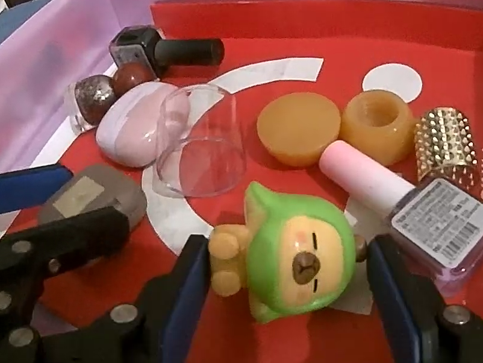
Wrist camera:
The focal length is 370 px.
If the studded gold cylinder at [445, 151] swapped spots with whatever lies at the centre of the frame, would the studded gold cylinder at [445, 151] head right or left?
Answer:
left
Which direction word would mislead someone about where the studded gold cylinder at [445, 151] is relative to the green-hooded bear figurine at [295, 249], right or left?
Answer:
left
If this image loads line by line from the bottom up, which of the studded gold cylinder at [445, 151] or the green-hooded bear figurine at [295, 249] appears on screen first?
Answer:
the green-hooded bear figurine
